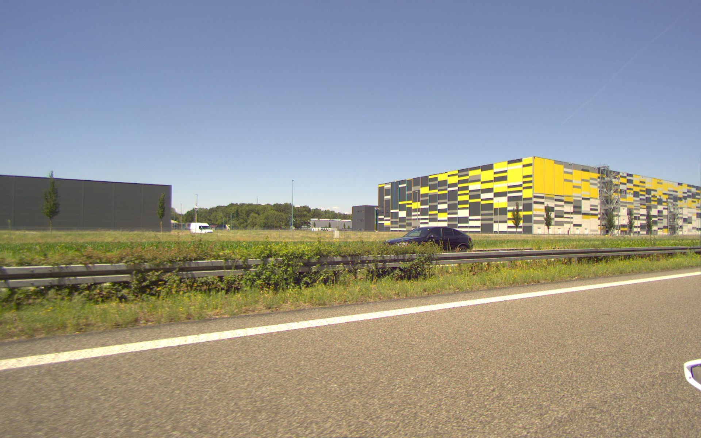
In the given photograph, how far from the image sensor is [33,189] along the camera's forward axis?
61.1 metres

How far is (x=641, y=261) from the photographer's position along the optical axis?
13615 mm

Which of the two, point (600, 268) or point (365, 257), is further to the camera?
point (600, 268)

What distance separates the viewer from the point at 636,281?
32.3 ft

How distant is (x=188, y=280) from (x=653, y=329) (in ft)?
26.0

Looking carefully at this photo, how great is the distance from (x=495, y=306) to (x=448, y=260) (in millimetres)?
3922

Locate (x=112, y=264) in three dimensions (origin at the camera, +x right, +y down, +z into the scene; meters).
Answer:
(-4.10, 0.70, 6.13)

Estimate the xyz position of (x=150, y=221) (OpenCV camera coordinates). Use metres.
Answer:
(-39.33, -0.03, 69.85)

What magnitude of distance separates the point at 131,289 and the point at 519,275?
8.96m

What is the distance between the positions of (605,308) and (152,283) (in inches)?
324

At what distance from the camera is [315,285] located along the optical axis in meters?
7.02

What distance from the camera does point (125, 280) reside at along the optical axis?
632 cm

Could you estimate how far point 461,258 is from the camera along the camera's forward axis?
34.5 ft

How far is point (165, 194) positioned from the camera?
7118cm

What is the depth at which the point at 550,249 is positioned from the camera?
1279 centimetres

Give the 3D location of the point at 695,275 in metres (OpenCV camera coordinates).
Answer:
(10.15, 1.53, 10.66)

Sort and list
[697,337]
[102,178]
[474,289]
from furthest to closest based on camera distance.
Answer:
[102,178] → [474,289] → [697,337]

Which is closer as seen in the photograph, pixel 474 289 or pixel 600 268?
pixel 474 289

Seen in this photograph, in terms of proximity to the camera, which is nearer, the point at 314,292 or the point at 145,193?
the point at 314,292

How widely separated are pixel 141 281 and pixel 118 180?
73.4 m

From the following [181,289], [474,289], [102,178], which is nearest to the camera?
[181,289]

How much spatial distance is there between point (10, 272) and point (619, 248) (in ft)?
63.2

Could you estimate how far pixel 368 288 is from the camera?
7.36 meters
